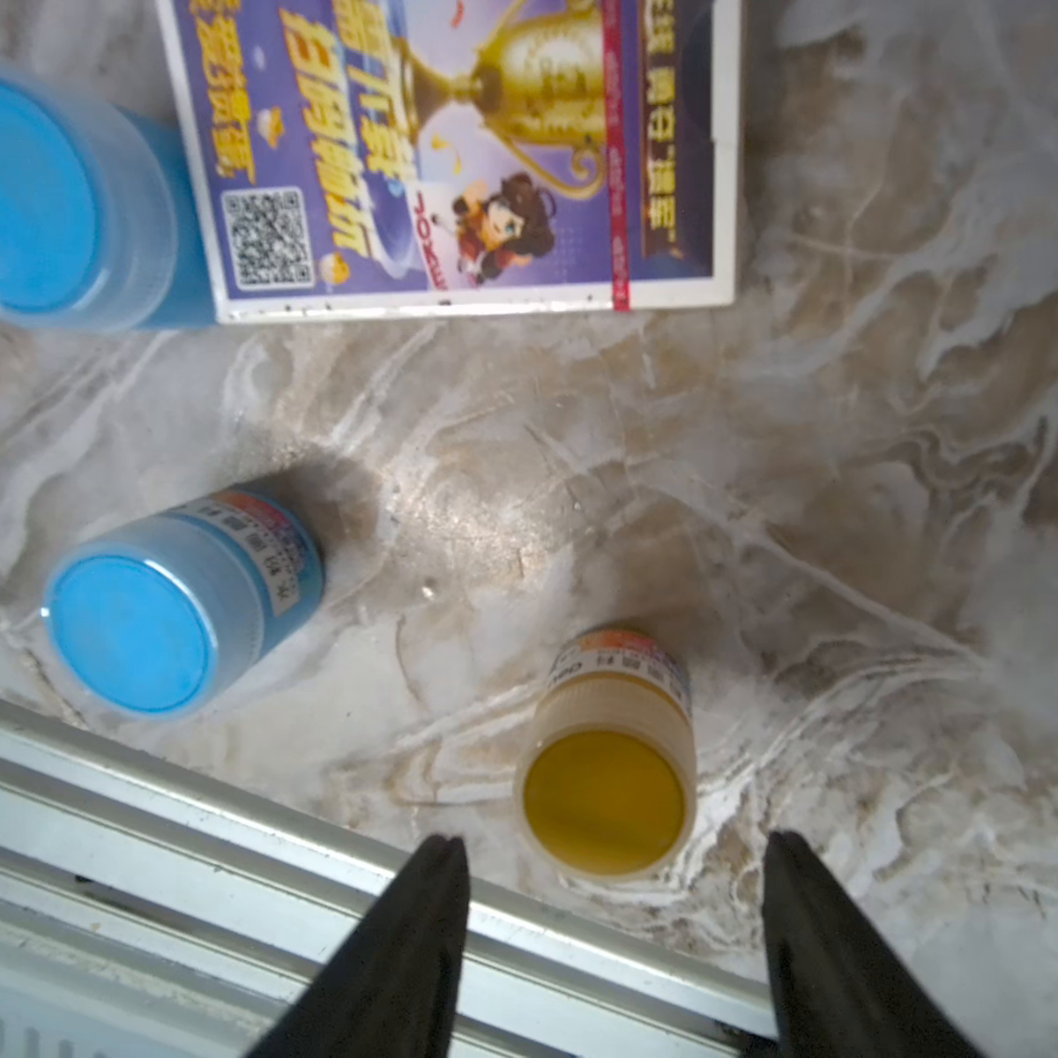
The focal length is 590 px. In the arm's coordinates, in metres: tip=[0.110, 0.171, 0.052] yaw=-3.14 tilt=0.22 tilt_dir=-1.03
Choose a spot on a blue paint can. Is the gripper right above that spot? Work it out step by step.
Blue paint can: pixel (178, 597)
Spot straight below the gripper: (627, 805)
Error right in the picture ≈ -0.079 m
Error up in the picture ≈ 0.035 m
Picture right, in the arm's axes = (cos(yaw), sin(yaw)) = (cos(-3.14), sin(-3.14)) = (-1.000, -0.002)
Picture up, in the arm's axes = (-sin(yaw), cos(yaw)) = (0.002, -1.000)
Move = error right * picture right + error up * picture up = -0.079 * (-1.000, -0.002) + 0.035 * (0.002, -1.000) = (0.079, -0.035) m
New position = tip + move = (0.110, 0.171) + (0.079, -0.035) = (0.189, 0.136) m
Distance to move = sqrt(0.079^2 + (-0.035)^2) = 0.086 m
Lined up (within 0.02 m)? 0.086 >= 0.02, so no
